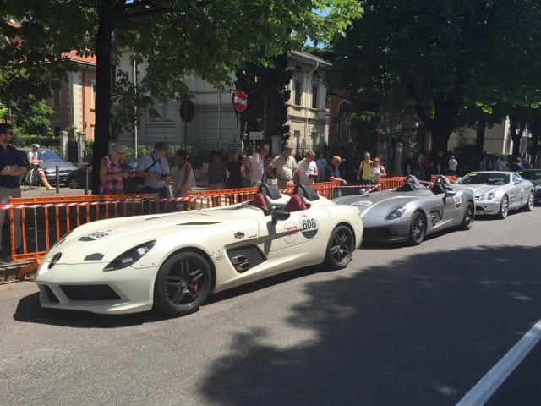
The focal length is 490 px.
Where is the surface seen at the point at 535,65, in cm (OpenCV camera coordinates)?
(973, -504, 1792)

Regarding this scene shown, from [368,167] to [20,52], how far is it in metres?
9.66

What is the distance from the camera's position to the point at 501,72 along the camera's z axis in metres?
17.6

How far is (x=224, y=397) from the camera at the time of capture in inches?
129

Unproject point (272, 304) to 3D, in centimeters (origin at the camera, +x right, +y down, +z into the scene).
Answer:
(2, 112, 536)

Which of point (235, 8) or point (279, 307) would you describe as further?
point (235, 8)

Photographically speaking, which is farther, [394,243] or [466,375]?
[394,243]

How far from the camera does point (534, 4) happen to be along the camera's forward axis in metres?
16.9

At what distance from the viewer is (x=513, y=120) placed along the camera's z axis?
33375 mm

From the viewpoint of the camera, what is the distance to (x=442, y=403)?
3260 mm

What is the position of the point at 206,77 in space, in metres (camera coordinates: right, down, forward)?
(-1.48, -2.92, 11.35)

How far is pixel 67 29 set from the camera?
9.74m

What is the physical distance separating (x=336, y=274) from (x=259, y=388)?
11.5 feet

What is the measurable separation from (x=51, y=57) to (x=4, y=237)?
4993mm

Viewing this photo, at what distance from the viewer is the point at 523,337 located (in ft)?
14.6

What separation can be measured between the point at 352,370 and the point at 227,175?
25.7 ft

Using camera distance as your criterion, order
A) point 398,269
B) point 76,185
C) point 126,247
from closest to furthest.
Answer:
point 126,247 < point 398,269 < point 76,185

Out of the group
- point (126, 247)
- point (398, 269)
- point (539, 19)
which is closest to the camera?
point (126, 247)

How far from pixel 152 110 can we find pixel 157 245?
24.6ft

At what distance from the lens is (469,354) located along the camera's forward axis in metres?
4.04

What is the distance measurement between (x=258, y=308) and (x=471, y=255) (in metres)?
4.42

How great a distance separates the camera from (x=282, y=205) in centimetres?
649

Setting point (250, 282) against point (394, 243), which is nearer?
point (250, 282)
